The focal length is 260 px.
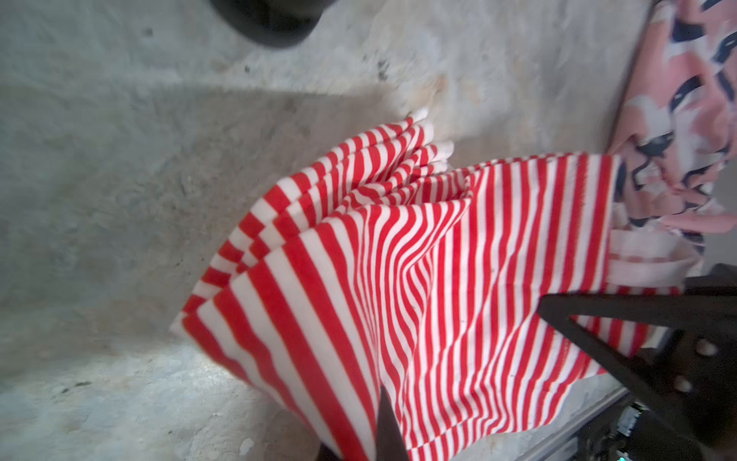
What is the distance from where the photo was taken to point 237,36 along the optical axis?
114mm

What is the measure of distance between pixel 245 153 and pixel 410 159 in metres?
0.08

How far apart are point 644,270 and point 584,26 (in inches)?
7.84

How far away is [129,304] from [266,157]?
8.4 centimetres

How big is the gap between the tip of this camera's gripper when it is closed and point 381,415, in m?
0.02

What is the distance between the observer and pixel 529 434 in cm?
25.5

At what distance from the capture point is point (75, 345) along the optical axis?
10.4 centimetres

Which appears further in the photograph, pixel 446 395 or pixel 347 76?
pixel 446 395

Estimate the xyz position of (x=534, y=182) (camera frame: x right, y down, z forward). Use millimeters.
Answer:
(99, -32, 143)

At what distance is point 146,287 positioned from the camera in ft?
0.37

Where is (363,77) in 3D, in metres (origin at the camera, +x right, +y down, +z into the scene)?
(0.004, -0.085, 0.140)

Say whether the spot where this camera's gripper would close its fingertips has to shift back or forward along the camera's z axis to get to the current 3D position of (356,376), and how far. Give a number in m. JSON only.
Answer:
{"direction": "back", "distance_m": 0.023}

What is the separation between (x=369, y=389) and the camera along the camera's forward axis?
0.07 m

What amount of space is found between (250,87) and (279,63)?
1.8 cm

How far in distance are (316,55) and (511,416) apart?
238 mm

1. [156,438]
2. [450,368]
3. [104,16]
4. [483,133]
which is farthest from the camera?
[483,133]

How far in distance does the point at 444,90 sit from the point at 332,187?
108mm

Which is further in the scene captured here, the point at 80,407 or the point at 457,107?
the point at 457,107

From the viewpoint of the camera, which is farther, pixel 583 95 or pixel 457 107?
pixel 583 95

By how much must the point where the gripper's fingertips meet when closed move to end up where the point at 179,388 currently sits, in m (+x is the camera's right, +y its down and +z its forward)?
(-0.083, 0.013, 0.028)

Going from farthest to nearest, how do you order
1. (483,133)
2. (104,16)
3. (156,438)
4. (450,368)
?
1. (483,133)
2. (450,368)
3. (156,438)
4. (104,16)

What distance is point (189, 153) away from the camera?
0.11 m

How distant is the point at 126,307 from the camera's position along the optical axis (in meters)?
0.11

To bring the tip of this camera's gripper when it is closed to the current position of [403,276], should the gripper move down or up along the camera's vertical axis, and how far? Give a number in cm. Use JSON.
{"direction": "up", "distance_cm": 3.6}

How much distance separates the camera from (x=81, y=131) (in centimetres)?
9.7

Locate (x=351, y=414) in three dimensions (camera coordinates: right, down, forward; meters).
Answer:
(-0.001, 0.044, 0.072)

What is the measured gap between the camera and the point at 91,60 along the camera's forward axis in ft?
0.32
